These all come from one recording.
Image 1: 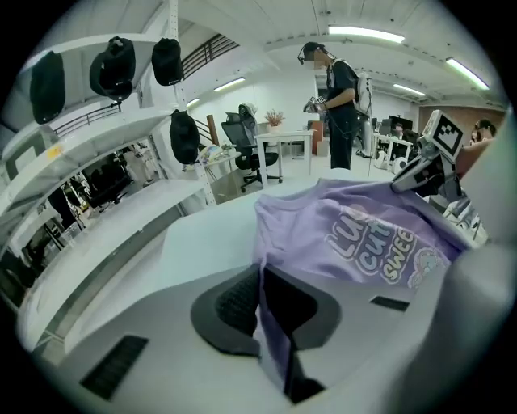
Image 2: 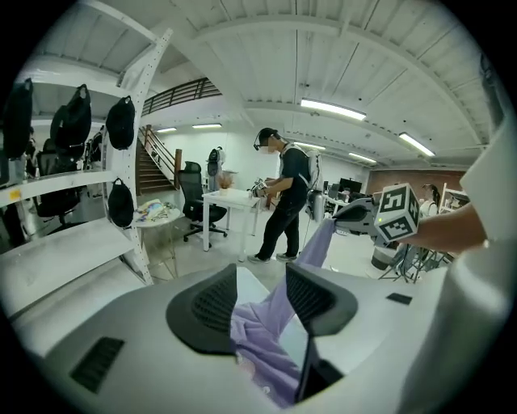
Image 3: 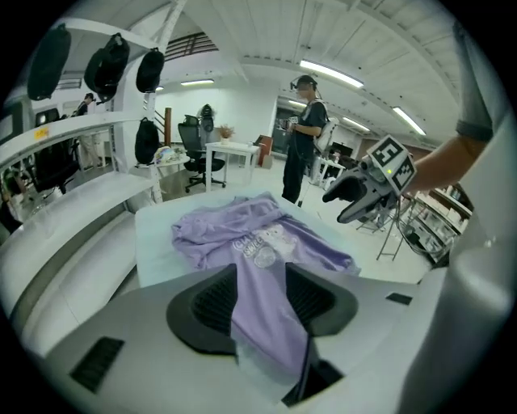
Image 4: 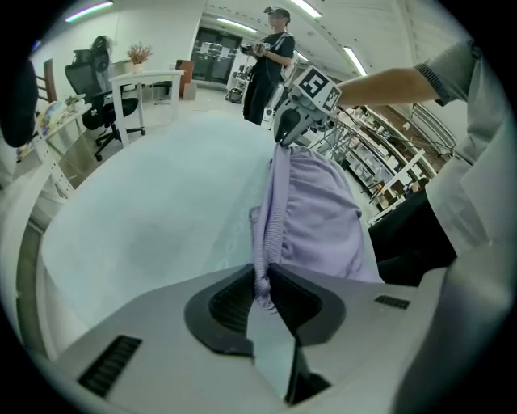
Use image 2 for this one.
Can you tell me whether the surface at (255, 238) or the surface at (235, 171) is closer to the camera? surface at (255, 238)
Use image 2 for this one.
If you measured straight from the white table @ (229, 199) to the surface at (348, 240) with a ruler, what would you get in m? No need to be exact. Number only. 2.7
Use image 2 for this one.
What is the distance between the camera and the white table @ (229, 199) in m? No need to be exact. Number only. 1.3
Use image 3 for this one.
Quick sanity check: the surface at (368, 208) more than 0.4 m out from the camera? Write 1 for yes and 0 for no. 0
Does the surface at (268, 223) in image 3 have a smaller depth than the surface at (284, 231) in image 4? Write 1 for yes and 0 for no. 0
